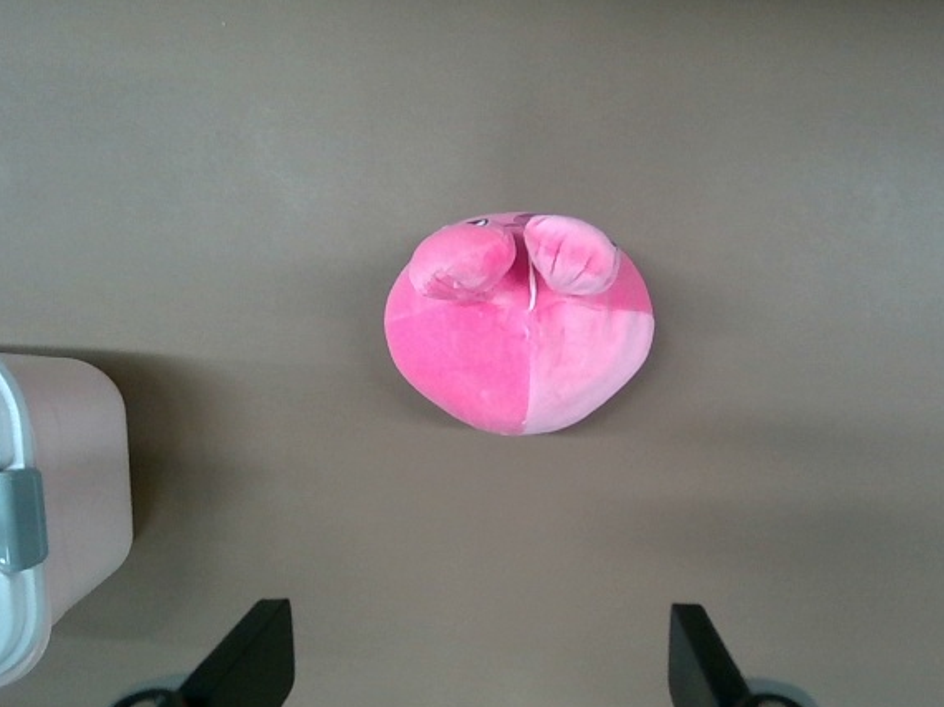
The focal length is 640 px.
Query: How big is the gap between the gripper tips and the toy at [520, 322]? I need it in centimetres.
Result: Estimated at 22.9 cm.
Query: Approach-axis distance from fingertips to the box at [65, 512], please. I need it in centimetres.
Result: Looks like 28.3 cm.
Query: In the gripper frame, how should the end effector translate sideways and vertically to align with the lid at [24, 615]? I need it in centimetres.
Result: To line the gripper up with the lid at [24, 615] in its own frame, it should move 32.0 cm left and 11.9 cm down.
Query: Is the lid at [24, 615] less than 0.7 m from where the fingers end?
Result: Yes
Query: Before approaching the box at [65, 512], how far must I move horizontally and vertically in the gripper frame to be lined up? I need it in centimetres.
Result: To center the box at [65, 512] on the tool axis, the gripper moves 31.6 cm left and 6.2 cm down.
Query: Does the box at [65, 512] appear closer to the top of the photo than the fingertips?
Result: Yes.
